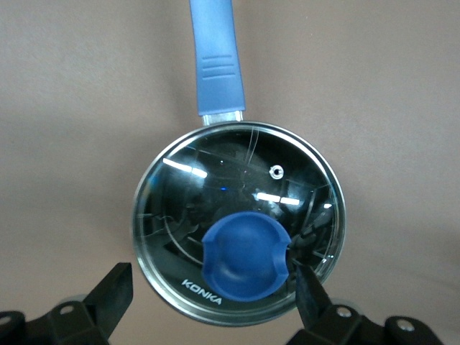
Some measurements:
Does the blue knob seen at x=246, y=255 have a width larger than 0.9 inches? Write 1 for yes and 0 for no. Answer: 1
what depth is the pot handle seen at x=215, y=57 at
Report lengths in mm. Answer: 199
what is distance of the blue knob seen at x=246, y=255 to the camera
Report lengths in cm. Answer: 17.8
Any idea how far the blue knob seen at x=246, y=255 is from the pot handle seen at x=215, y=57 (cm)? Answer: 13.9
